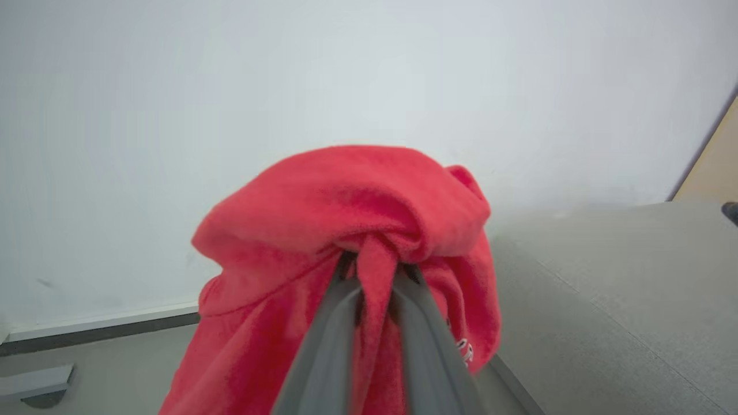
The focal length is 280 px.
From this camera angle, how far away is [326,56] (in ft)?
1.688

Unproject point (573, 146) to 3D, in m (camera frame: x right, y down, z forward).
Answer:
(0.664, -0.240, 0.891)

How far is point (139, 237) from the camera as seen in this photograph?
54.6cm

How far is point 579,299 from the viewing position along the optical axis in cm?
46.0

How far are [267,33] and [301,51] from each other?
60 millimetres

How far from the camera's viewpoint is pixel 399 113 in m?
0.621

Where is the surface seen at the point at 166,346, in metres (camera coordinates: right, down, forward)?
(-0.473, 0.294, 0.633)

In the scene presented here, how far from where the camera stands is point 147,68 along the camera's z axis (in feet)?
1.402

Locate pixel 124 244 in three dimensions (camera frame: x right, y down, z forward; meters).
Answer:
(-0.489, 0.047, 0.542)

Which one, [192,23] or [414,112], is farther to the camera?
[414,112]

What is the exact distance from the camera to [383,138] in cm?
63.9

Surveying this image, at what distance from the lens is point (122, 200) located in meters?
0.504

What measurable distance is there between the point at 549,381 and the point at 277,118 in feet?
2.283

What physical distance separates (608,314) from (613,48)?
0.774m

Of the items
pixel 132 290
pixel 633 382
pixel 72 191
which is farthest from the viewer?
pixel 132 290

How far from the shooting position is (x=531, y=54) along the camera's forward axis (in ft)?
2.187

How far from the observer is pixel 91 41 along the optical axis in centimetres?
38.6

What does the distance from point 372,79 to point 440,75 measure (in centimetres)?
16.2

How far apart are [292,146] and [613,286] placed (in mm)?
635

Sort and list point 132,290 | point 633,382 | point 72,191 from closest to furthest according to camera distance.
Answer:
point 633,382 → point 72,191 → point 132,290

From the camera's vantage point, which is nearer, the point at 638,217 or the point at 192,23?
the point at 192,23

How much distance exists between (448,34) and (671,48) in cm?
86.1

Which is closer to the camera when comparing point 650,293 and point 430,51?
point 650,293
